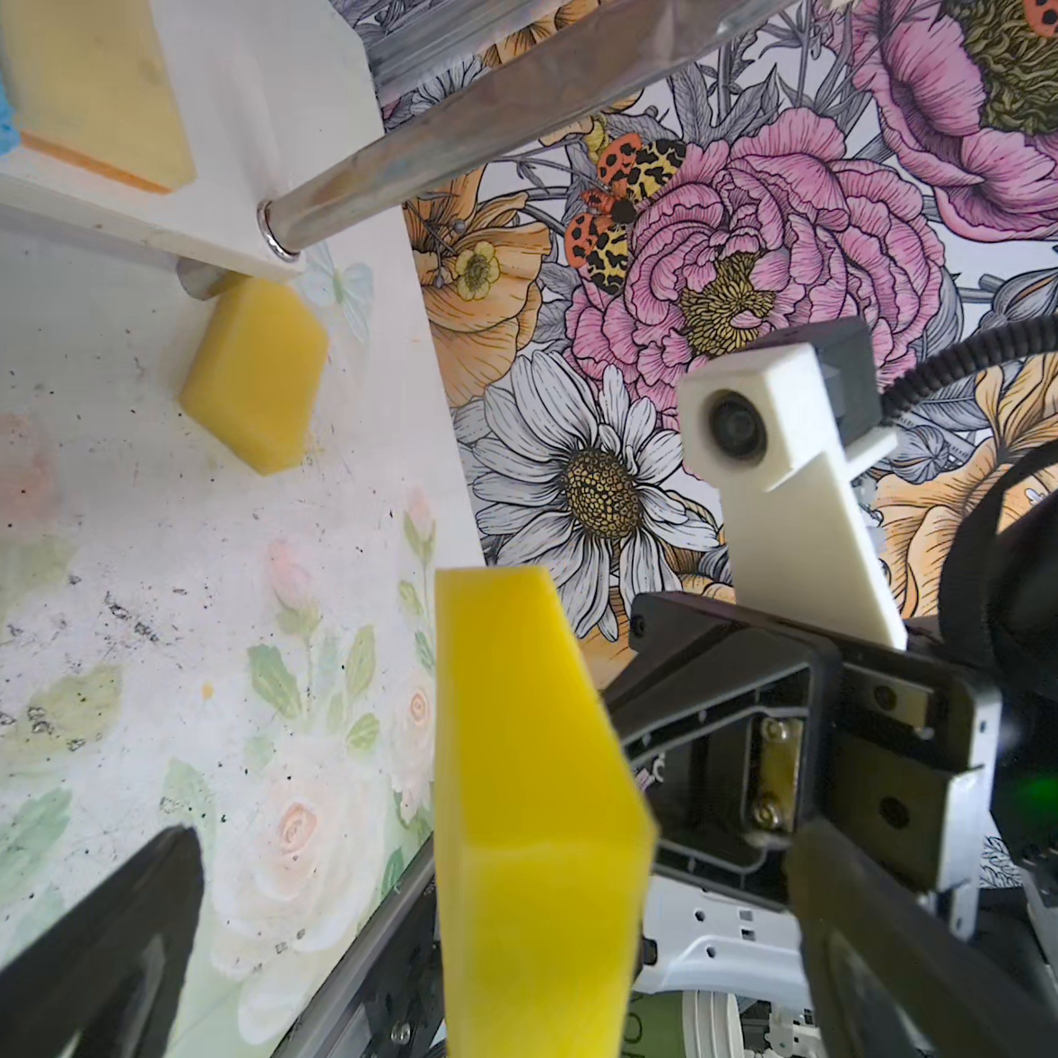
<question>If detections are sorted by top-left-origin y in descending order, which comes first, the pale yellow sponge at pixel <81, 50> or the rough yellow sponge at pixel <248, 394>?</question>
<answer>the rough yellow sponge</answer>
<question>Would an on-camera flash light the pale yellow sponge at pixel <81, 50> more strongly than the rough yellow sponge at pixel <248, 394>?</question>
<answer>yes</answer>
